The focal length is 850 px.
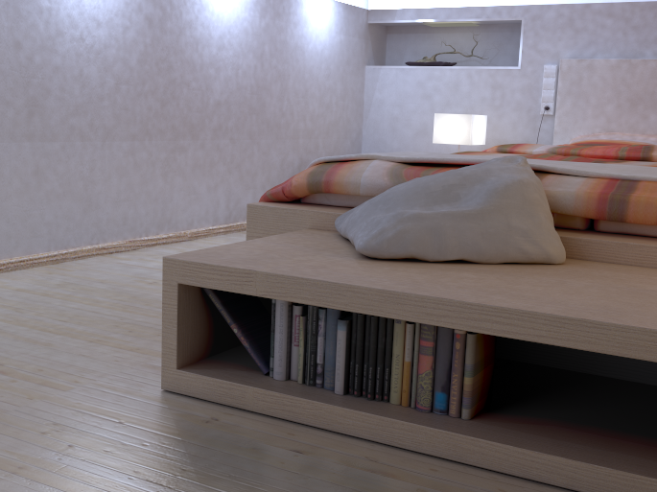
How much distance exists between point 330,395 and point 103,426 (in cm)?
46

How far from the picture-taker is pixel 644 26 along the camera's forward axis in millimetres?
4754

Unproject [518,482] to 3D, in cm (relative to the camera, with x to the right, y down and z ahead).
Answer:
(33, 42, 150)

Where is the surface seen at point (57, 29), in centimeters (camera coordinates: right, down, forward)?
(-105, -83, 326)

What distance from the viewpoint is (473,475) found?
60.1 inches

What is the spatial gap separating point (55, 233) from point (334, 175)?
143 centimetres

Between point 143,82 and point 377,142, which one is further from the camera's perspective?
point 377,142

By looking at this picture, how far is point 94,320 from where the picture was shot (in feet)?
8.18

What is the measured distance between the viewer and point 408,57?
18.9ft

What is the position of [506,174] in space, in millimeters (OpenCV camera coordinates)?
(437, -176, 2098)

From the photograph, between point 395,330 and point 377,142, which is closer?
point 395,330

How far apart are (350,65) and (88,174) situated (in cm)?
237

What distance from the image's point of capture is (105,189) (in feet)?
11.8

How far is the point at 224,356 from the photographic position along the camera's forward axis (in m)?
2.00

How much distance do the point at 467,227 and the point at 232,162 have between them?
2.60m

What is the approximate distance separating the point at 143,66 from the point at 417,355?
2.47 m

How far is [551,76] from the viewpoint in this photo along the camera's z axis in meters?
5.01

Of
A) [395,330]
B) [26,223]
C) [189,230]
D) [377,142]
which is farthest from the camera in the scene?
[377,142]

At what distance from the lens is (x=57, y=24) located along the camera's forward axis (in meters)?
3.25

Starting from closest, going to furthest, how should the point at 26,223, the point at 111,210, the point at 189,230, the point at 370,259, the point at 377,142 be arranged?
the point at 370,259
the point at 26,223
the point at 111,210
the point at 189,230
the point at 377,142

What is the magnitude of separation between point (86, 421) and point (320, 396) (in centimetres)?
47

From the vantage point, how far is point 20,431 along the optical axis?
1.63 meters

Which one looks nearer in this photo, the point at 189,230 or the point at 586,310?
the point at 586,310
